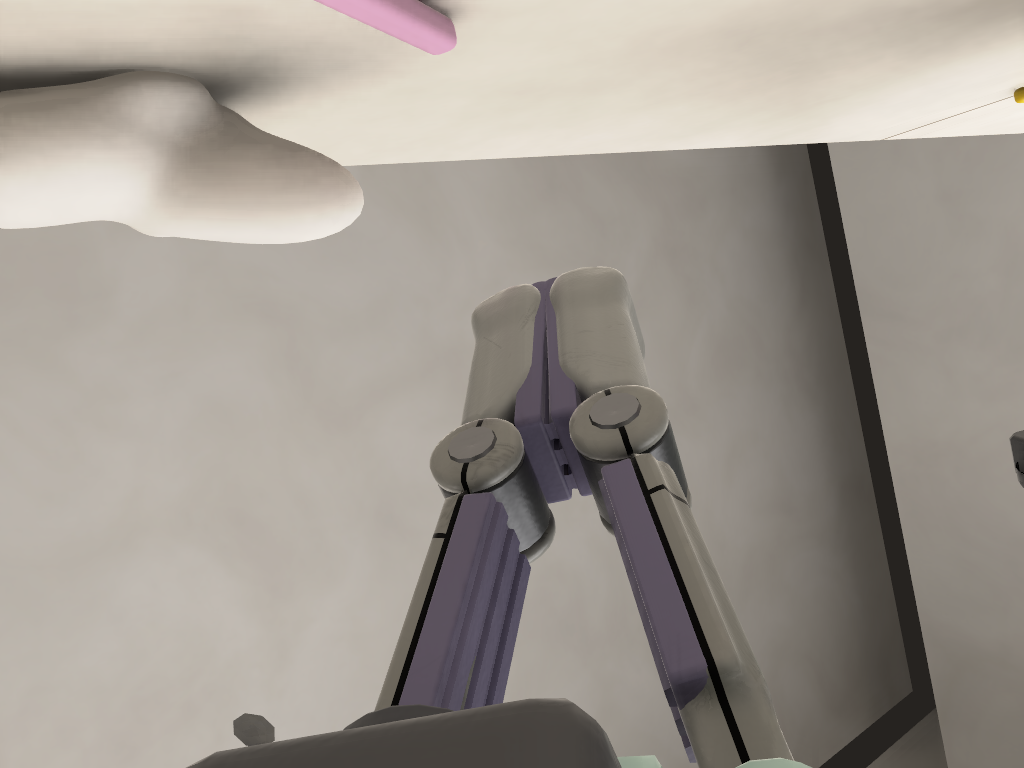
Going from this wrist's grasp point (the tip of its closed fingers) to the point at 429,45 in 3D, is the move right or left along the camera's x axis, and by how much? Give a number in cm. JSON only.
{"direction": "left", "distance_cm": 2.8}

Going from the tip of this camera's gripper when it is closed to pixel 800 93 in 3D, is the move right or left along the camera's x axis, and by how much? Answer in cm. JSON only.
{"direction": "right", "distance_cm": 13.0}

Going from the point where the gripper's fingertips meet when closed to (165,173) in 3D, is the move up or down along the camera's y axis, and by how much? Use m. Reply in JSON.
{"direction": "up", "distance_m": 0.052}

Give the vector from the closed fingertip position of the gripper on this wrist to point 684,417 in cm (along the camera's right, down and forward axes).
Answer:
(53.2, 10.6, 260.2)

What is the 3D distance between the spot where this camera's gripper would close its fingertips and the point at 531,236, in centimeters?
233.2

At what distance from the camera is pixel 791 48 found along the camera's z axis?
333mm

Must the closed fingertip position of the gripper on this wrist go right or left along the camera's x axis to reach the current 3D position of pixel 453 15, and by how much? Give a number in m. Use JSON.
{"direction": "left", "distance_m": 0.022}

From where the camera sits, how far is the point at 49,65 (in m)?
0.208

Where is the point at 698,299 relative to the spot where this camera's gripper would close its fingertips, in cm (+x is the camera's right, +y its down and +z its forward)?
(59.5, -27.1, 269.2)

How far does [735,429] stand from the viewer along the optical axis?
9.429 ft

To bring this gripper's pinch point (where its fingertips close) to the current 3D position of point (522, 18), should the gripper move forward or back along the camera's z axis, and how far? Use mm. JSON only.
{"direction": "forward", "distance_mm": 113}

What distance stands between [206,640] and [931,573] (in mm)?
2105

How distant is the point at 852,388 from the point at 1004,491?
89.9 centimetres

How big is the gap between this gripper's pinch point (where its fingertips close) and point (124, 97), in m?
0.151

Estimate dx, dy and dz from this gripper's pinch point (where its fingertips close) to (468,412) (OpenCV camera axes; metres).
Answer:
(-0.013, 0.005, -0.014)

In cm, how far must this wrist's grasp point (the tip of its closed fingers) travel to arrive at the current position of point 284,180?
13.2

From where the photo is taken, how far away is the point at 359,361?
2.072 metres

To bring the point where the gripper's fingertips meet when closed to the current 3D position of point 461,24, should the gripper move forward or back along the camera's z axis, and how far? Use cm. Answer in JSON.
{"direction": "forward", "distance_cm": 10.8}

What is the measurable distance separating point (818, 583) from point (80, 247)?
2.542 m

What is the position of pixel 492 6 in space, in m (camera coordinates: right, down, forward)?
(-0.005, -0.099, 0.229)
